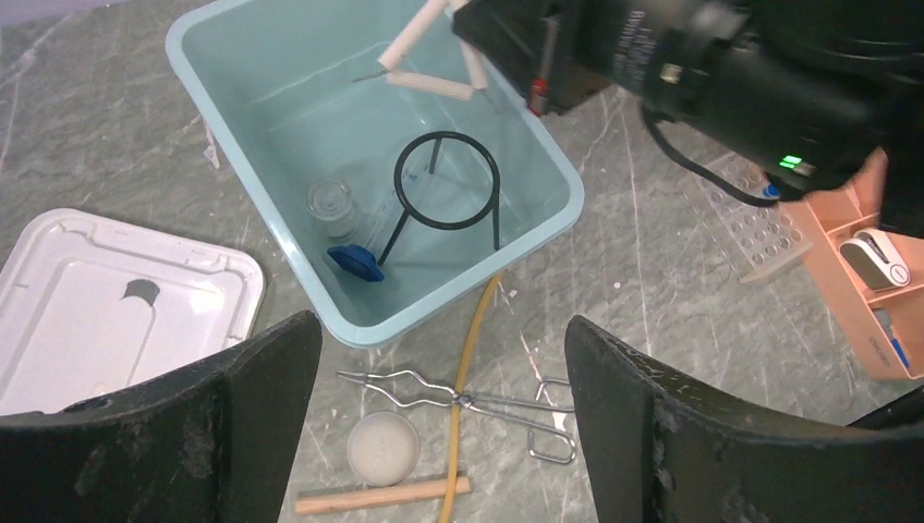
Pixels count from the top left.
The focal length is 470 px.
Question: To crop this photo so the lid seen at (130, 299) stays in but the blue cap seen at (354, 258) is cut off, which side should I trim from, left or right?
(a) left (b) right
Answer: (b) right

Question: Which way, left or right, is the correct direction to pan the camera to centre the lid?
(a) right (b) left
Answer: (b) left

